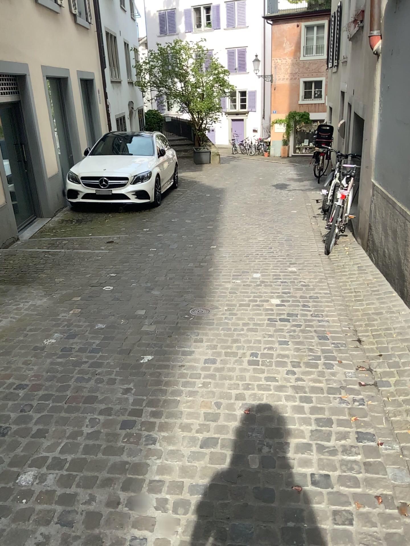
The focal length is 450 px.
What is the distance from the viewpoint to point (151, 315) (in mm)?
3826

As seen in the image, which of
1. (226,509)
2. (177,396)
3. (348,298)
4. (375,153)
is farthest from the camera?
(375,153)

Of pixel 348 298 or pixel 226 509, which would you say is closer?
pixel 226 509

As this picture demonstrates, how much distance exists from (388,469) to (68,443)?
155 centimetres

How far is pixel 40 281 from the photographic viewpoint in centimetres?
472

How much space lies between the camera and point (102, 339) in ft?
11.2

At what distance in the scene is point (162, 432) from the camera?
2.36 metres

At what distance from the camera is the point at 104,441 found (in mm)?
2311

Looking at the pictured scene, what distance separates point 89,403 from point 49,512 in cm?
76

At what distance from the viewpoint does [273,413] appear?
8.19 ft

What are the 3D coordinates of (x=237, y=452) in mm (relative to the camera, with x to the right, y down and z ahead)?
(161, 905, 2219)

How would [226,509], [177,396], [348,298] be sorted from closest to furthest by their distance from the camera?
1. [226,509]
2. [177,396]
3. [348,298]

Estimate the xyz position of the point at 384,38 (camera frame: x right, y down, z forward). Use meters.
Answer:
(1.69, -2.14, 4.25)

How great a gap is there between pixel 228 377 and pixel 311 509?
41.9 inches

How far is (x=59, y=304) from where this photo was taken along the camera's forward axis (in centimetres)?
411

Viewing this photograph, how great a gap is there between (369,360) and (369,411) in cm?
56

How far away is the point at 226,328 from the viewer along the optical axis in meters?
3.55

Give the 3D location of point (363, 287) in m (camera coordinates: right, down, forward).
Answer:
(1.46, 0.19, 4.19)

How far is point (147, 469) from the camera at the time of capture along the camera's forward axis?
212 cm

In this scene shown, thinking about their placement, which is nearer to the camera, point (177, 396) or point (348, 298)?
point (177, 396)

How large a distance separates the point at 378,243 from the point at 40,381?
340 cm

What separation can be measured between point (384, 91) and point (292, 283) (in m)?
2.05
